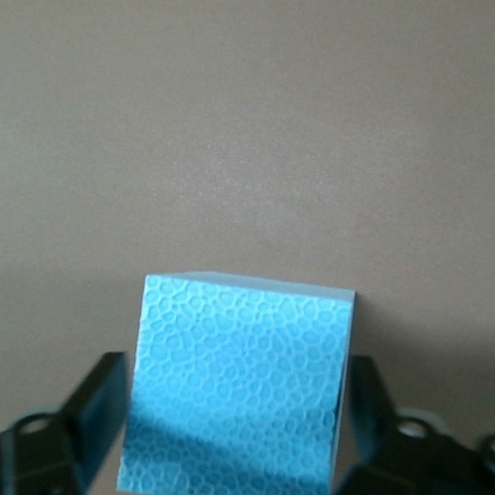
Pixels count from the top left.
**Question:** Measure how far the block near (240,383) is from the gripper's fingertips.
a: 31 millimetres
b: 16 millimetres
**Answer:** a

